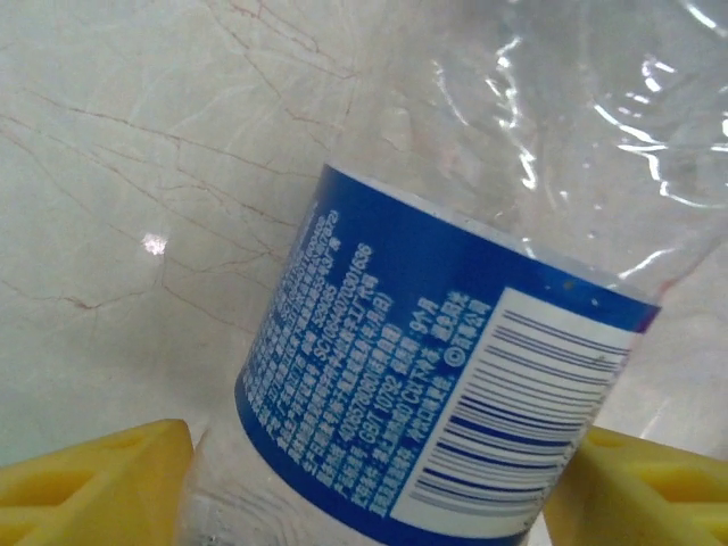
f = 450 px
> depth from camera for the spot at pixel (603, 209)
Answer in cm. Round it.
around 10 cm
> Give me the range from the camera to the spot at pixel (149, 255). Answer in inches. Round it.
around 4 in
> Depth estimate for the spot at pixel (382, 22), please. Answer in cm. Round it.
around 9 cm
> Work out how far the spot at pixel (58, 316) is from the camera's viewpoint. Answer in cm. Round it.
around 10 cm
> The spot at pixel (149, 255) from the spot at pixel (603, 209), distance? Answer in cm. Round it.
around 10 cm
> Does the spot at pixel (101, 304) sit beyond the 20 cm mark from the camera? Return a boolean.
false
